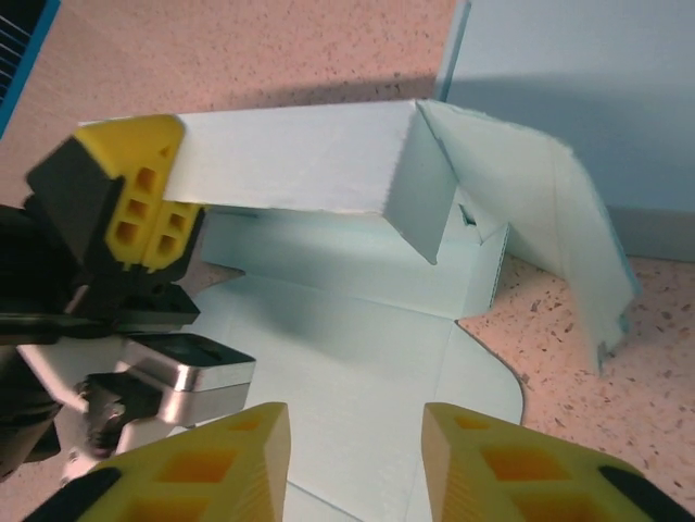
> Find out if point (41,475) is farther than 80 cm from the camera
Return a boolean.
false
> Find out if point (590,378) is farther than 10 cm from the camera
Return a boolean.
true
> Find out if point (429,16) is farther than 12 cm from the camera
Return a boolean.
true
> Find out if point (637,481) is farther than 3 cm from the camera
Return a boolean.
true
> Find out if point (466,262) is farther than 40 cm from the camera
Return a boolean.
false
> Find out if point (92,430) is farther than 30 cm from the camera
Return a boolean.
false
